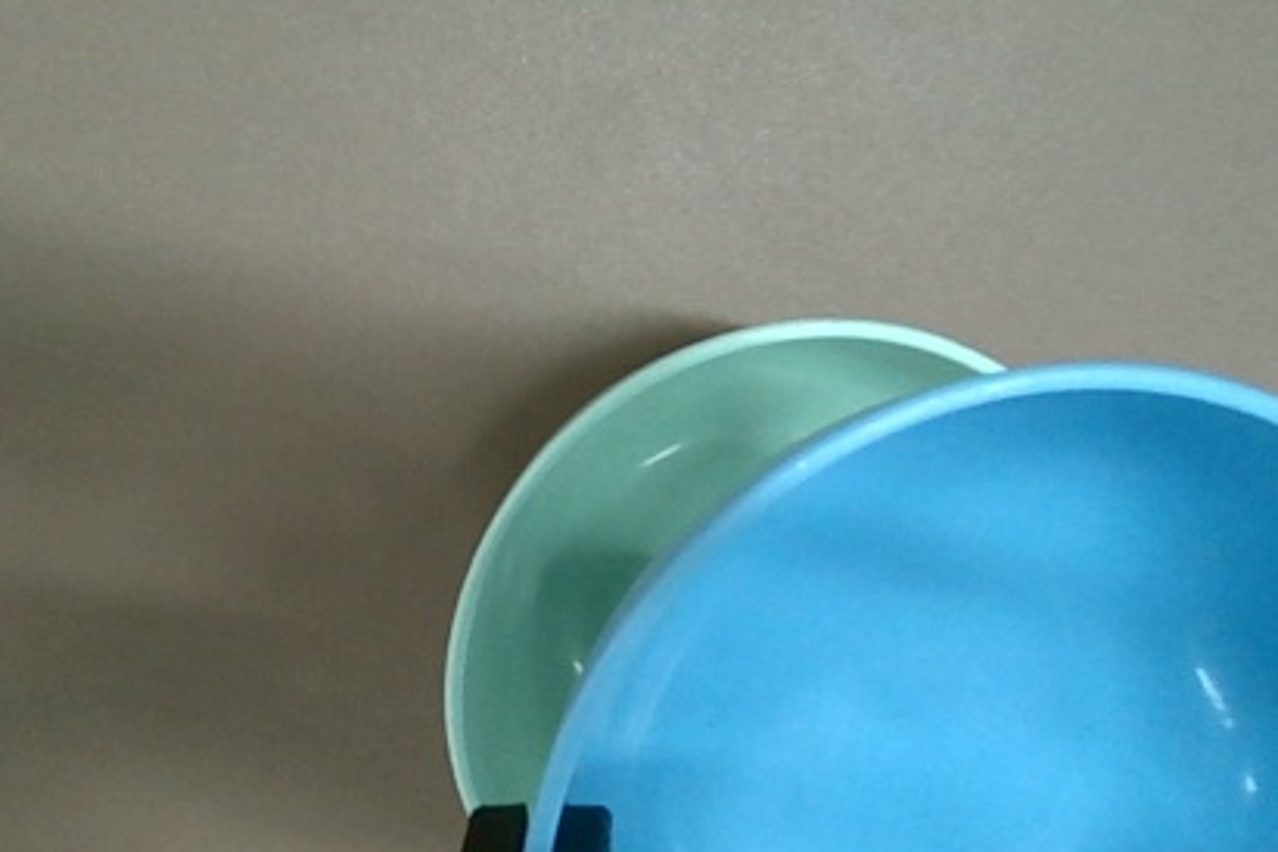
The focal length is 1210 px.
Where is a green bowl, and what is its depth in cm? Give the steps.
Position in the image: (639, 471)
Opposite edges: (446, 706), (864, 321)
Span in the image = sqrt((864 - 446)^2 + (706 - 321)^2) = 568 px
Actual span ≈ 10.7 cm
Depth = focal length * actual span / span in the image = 1210 * 10.7 / 568 = 22.8 cm
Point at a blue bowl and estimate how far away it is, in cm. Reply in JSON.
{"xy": [1086, 710], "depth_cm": 17.1}
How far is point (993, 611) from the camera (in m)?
0.170
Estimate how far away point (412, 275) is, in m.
0.247
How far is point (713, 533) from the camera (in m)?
0.132
